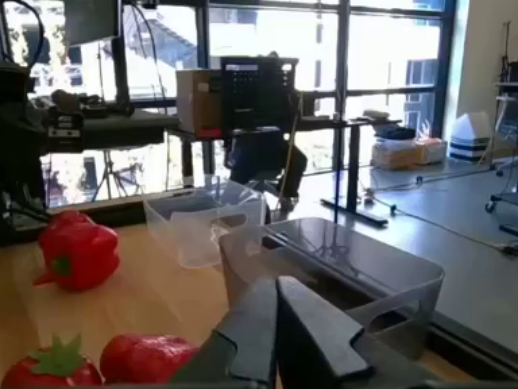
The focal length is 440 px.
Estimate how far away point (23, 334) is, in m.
0.445
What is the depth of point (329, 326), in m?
0.077
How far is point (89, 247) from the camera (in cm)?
52.1
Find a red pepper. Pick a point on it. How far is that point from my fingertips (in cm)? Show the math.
Where the fingertips would meet: pixel (283, 297), depth ≈ 10.9 cm
Red pepper: pixel (77, 243), depth ≈ 51.6 cm
Forward = object depth - fingertip depth = 51.6 - 10.9 = 40.7 cm
Right of the fingertips ≈ -20.2 cm
Down from the fingertips ≈ 0.7 cm
Straight-line distance = sqrt(forward^2 + right^2 + down^2) = sqrt(40.7^2 + (-20.2)^2 + 0.7^2) = 45.4 cm
